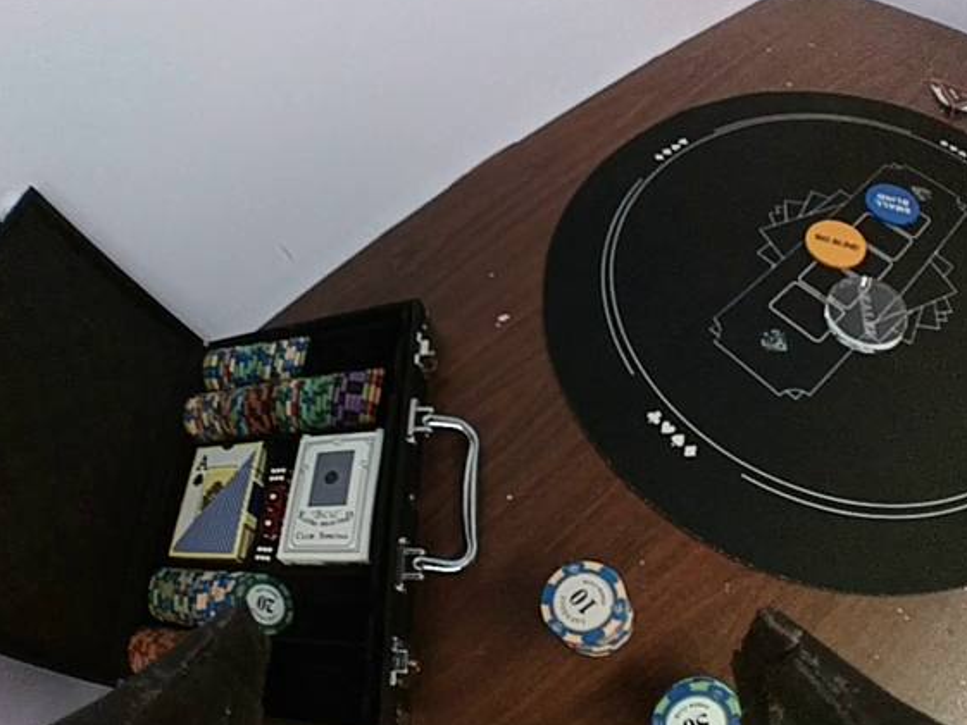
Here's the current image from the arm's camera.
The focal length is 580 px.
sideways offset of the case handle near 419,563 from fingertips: 4.5 centimetres left.
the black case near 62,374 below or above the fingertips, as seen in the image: Above.
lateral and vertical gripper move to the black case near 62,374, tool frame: 30.6 centimetres left, then 6.5 centimetres down.
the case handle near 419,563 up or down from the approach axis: Down.
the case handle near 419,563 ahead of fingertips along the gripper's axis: 17.0 centimetres.
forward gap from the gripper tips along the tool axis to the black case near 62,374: 22.7 centimetres.
